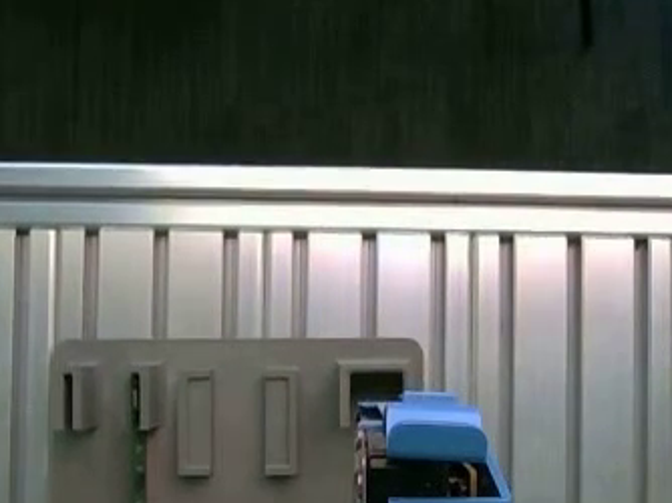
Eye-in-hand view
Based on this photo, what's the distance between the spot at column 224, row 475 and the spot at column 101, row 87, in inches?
39.4 in
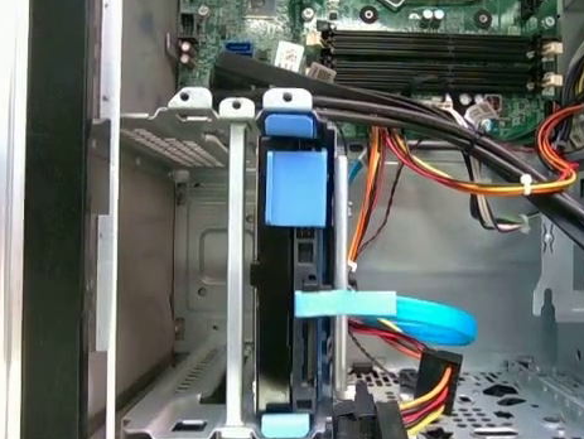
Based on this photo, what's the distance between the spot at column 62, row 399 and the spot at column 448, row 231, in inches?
9.8 in
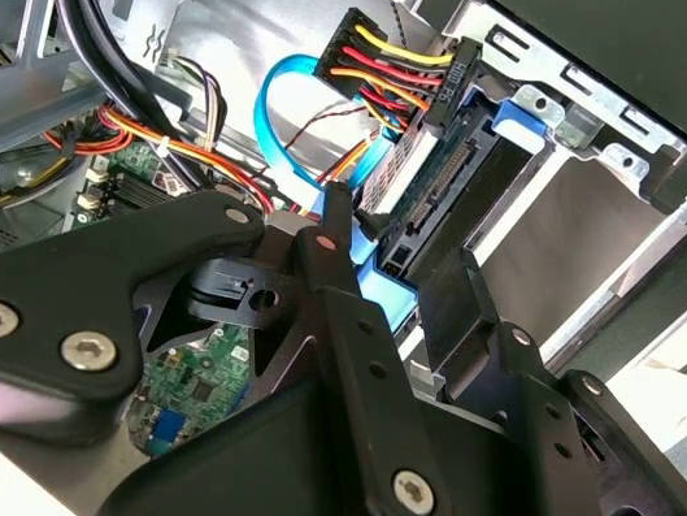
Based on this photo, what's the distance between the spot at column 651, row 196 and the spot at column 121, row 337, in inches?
6.2 in
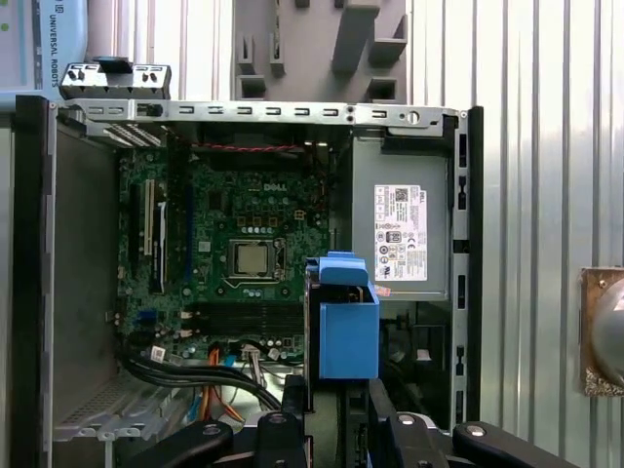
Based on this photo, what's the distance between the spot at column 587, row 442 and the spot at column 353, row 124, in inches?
19.6 in
